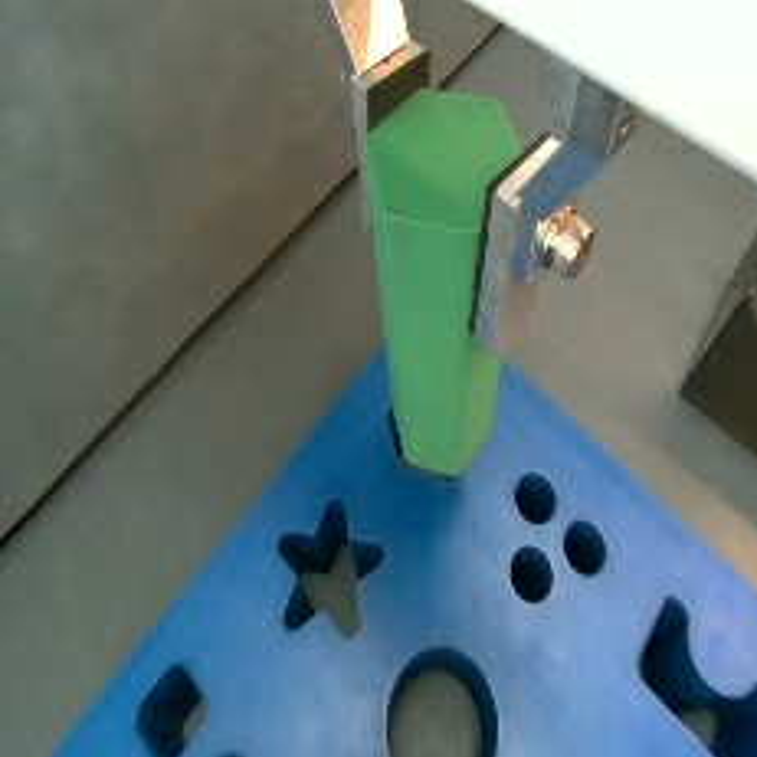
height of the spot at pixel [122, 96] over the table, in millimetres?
It's 88mm up.
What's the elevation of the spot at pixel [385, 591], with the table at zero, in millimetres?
Its height is 50mm.
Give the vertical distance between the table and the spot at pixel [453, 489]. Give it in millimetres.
It's 50mm up.
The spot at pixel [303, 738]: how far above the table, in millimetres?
Its height is 49mm.
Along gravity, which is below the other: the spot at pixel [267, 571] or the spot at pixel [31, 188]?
It's the spot at pixel [267, 571].
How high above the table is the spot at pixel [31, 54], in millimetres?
Its height is 114mm.
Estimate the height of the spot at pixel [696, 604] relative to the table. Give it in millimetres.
Its height is 50mm.
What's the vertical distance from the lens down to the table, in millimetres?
It's 277mm up.
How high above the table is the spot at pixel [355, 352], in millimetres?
It's 0mm up.
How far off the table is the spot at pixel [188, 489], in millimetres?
Its height is 0mm.
